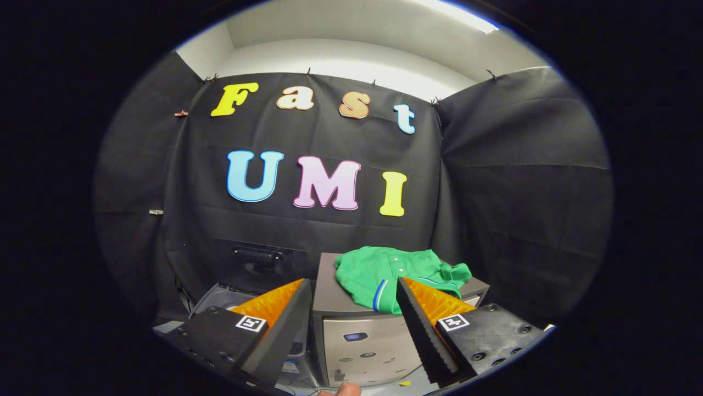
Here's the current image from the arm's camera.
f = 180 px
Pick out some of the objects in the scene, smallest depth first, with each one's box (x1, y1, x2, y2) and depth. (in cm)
- green shirt: [335, 246, 472, 315]; 37.6 cm
- black monitor: [213, 239, 308, 294]; 49.9 cm
- yellow letter: [211, 82, 259, 117]; 73.4 cm
- blue letter: [227, 150, 284, 202]; 79.8 cm
- yellow letter: [276, 86, 314, 110]; 88.7 cm
- black curtain: [164, 73, 441, 299]; 96.2 cm
- purple letter: [293, 156, 361, 211]; 98.8 cm
- yellow letter: [339, 91, 371, 119]; 99.5 cm
- yellow letter: [380, 172, 407, 217]; 108.2 cm
- blue letter: [394, 105, 415, 134]; 109.9 cm

